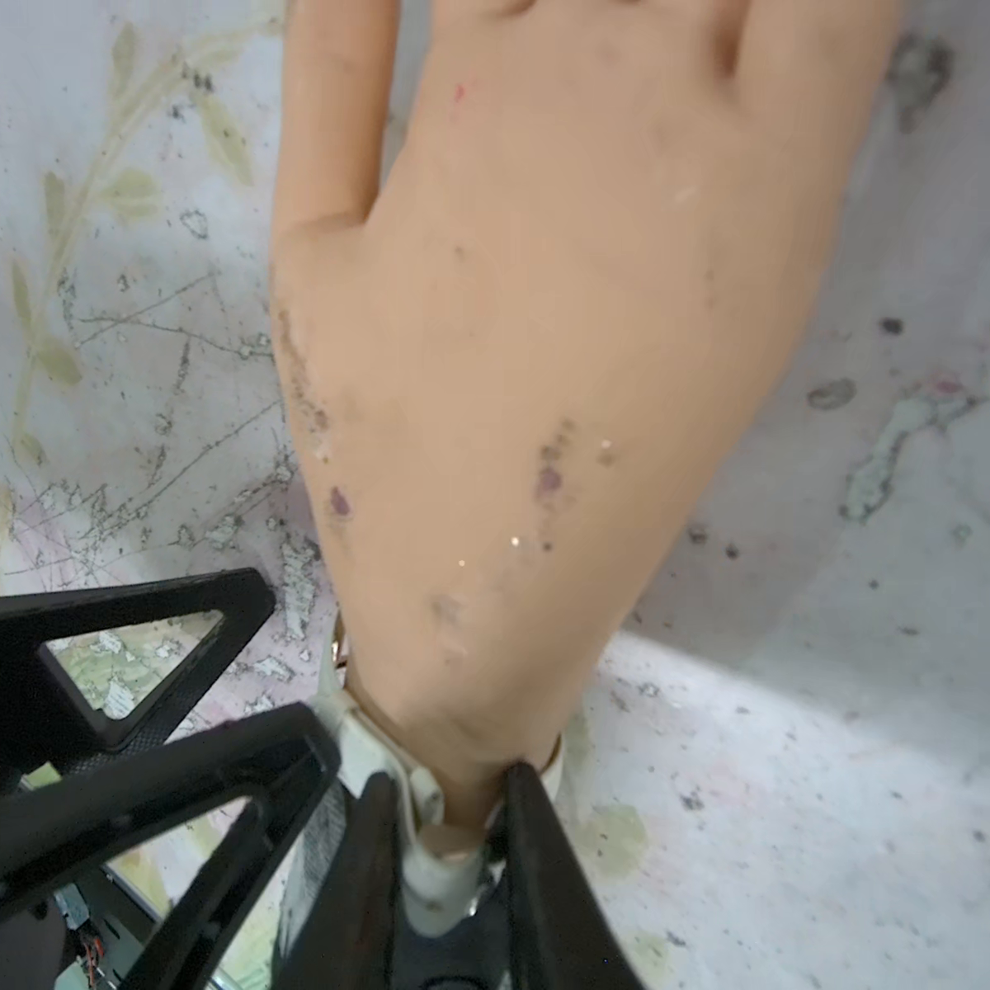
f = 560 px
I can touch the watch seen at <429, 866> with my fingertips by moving 0.3 cm left, 0.2 cm down and 0.9 cm back.
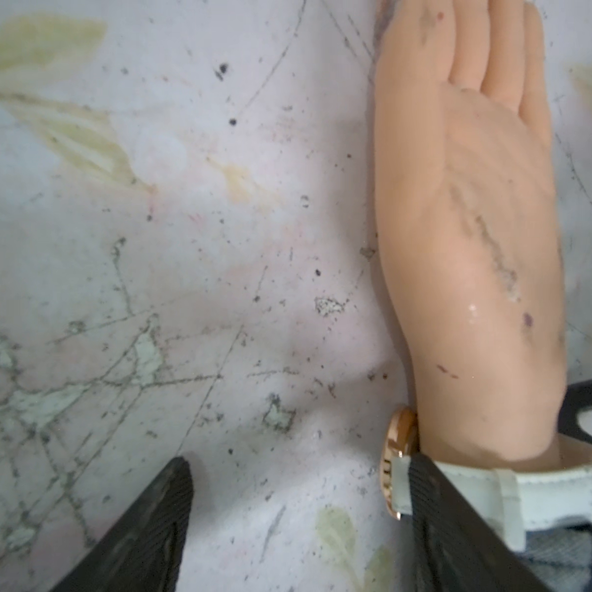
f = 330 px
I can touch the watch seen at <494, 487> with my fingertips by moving 5.9 cm right, 0.7 cm down and 0.2 cm forward.
